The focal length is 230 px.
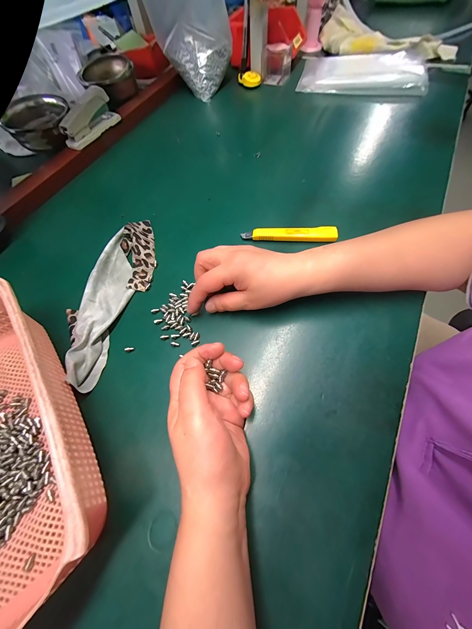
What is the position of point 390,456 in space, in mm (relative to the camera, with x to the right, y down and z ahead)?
(133, 123, 198)

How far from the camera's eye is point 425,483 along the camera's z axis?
0.604 ft

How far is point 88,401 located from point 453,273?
1.317 feet

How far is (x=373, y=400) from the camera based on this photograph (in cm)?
21.8

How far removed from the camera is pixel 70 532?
5.23 inches

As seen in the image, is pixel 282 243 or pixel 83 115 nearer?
pixel 282 243

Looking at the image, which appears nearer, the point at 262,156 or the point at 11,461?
the point at 11,461

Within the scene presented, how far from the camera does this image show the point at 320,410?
22.1 cm

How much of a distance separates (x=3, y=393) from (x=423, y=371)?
46.0 centimetres

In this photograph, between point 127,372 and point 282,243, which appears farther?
point 282,243

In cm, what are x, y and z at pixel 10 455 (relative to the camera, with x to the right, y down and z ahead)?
(-21.3, 13.3, 21.7)

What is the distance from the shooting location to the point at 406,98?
466mm

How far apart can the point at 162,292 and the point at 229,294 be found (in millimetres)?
101

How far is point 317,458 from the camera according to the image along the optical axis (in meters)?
0.203

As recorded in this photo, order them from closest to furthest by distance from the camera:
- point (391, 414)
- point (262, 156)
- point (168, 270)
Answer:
point (391, 414) → point (168, 270) → point (262, 156)

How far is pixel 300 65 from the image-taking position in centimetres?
61.2

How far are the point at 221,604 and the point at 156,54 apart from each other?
939 mm

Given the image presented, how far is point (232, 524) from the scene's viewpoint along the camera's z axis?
0.148 meters

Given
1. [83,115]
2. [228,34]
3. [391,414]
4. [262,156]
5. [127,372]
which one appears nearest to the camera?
[391,414]

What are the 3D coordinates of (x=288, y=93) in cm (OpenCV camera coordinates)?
(11.8, -49.9, 51.6)

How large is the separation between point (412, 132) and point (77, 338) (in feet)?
2.102

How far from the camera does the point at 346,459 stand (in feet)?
0.655

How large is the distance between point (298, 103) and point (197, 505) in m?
0.734
